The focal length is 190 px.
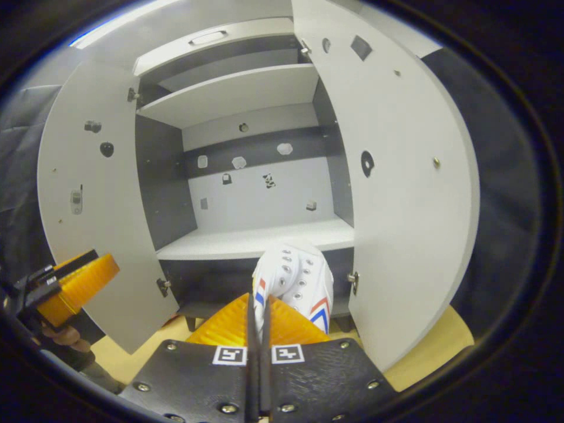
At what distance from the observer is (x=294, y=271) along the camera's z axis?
151mm

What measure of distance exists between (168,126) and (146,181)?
10.59 inches

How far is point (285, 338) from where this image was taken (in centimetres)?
7.9

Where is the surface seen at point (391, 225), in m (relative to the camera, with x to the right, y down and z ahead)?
(0.129, 0.017, 0.191)

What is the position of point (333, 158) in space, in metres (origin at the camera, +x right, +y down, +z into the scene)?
(0.147, -0.166, 0.488)

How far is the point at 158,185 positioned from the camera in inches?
17.65

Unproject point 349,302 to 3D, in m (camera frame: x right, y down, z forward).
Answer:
(0.161, 0.229, 0.357)

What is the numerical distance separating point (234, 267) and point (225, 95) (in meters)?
0.66

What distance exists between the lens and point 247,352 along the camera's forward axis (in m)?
0.06

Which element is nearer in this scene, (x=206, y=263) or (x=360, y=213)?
(x=360, y=213)

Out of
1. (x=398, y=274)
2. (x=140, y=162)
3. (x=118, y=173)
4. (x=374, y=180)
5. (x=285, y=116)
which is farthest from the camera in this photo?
(x=285, y=116)

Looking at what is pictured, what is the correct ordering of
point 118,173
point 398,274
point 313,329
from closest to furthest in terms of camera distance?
point 313,329 → point 398,274 → point 118,173

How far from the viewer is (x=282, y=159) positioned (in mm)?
610

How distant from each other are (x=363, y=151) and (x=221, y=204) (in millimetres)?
535

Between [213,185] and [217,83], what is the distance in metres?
0.41

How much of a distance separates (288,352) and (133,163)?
1.614 feet

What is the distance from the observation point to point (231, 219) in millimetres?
657

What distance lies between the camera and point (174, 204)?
526 millimetres

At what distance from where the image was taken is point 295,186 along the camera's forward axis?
2.055 ft

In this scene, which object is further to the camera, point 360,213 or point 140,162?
point 140,162

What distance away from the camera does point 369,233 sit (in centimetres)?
26.3

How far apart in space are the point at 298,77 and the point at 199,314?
74.9 centimetres

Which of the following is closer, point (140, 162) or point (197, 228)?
point (140, 162)
